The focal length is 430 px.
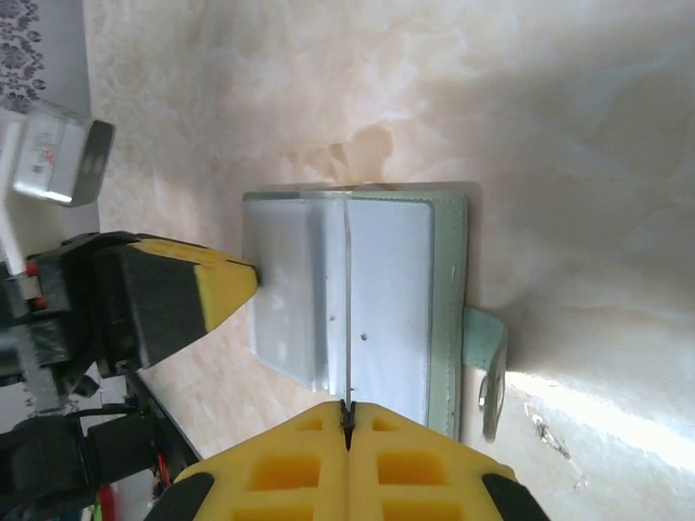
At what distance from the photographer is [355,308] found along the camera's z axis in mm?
193

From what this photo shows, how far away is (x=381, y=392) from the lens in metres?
0.188

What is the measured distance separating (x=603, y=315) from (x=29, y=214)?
0.243 m

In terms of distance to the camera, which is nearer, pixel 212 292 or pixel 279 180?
pixel 212 292

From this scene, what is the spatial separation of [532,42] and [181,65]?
0.903 ft

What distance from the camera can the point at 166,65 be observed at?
33.9 centimetres

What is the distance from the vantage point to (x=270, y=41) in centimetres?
22.8

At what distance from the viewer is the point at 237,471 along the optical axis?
6.5 centimetres

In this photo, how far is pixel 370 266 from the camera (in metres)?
0.183

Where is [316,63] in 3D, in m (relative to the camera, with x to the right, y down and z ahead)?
(-0.015, -0.096, 0.202)

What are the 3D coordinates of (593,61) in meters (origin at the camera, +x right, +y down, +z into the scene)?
(0.067, -0.056, 0.115)

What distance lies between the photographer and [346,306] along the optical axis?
197mm

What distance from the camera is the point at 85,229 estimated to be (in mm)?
629

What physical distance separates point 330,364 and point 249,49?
18.3 cm

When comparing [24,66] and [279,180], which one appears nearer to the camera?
[279,180]

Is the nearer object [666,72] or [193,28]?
[666,72]

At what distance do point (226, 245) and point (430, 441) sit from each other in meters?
0.249

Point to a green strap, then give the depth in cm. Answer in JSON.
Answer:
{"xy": [489, 358], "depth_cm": 15.1}
